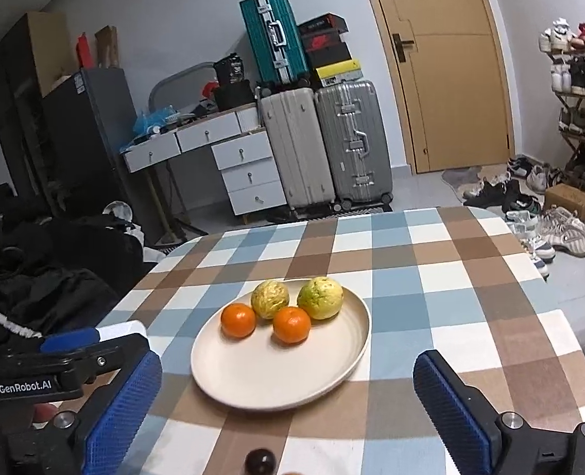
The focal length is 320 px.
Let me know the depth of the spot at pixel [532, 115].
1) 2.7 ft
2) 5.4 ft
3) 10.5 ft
2)
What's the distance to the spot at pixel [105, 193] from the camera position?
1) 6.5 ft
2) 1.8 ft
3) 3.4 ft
1)
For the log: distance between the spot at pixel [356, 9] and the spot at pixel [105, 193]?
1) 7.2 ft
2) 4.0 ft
1)
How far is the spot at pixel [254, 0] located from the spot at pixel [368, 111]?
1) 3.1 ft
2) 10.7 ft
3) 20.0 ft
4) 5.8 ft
1)
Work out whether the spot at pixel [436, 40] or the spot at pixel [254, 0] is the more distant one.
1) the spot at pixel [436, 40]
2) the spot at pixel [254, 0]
1)
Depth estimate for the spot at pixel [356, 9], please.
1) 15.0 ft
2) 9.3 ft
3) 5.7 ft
3)
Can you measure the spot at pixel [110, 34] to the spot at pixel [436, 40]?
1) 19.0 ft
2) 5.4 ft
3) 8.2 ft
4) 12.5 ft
3)
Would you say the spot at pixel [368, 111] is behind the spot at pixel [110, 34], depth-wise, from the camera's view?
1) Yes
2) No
2)
